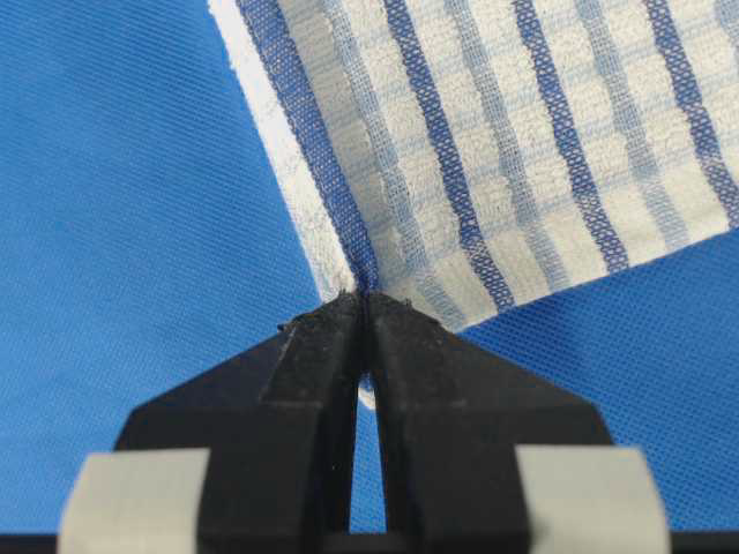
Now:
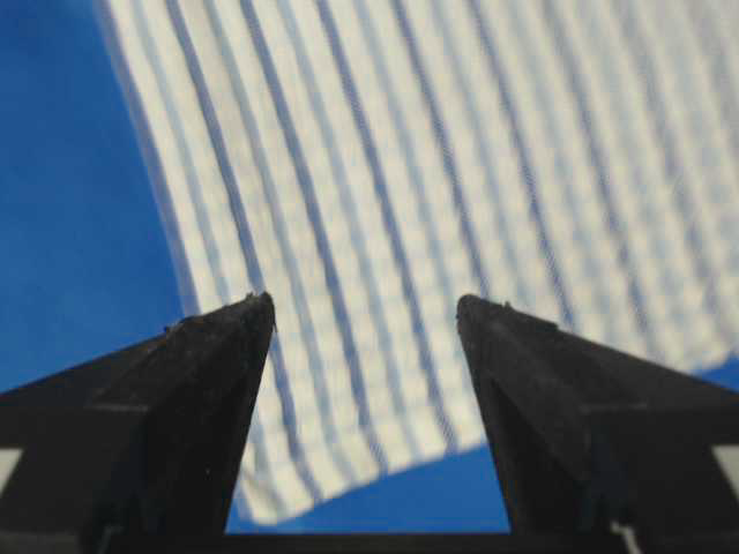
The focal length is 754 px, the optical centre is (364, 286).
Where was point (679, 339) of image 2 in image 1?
out of view
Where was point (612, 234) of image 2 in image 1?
out of view
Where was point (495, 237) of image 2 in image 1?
out of view
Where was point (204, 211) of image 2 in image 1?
out of view
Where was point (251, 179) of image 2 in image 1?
out of view
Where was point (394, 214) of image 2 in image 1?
out of view
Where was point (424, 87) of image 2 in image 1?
out of view
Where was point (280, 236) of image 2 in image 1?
out of view
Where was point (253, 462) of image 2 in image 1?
hidden
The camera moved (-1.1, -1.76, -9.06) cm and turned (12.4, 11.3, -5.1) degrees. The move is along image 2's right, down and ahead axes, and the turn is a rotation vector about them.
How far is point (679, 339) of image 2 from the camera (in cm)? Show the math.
Match in image 1: out of view, so can't triangulate
Depth by eye ≈ 28.1 cm
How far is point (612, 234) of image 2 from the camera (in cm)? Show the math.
Match in image 1: out of view, so can't triangulate
Depth by eye ≈ 27.9 cm
